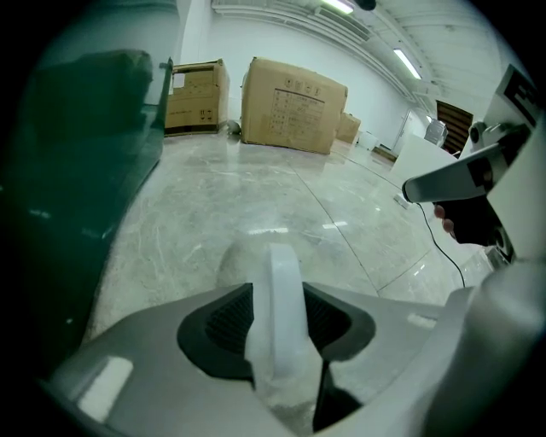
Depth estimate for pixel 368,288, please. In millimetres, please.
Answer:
166 millimetres.
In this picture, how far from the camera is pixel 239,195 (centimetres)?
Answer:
27.8 centimetres.
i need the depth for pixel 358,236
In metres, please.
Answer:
Looks like 0.249 metres.
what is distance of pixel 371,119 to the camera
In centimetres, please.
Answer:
The depth is 282.3 centimetres.
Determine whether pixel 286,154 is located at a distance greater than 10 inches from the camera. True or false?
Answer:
True.
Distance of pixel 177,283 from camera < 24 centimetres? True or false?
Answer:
True.
